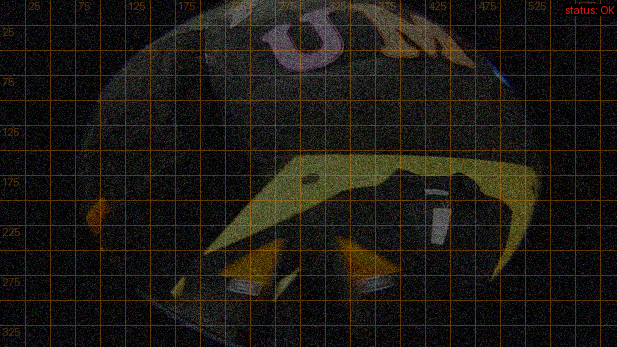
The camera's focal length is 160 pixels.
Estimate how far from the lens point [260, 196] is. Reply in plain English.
The depth is 46.7 cm.
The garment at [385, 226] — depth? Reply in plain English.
23.9 cm.
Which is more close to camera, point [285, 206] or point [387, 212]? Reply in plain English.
Point [387, 212] is in front.
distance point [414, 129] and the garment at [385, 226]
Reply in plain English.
The distance is about 38.0 cm.
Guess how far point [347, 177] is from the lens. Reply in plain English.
Close to 41.4 cm.
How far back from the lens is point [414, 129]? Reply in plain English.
Looks like 38.3 cm.
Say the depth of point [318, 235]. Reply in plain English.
Around 27.3 cm.
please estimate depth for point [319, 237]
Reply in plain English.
Depth: 26.9 cm.
